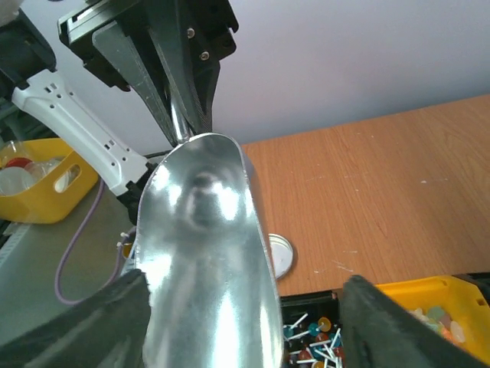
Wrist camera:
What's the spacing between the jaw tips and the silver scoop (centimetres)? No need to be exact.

5 centimeters

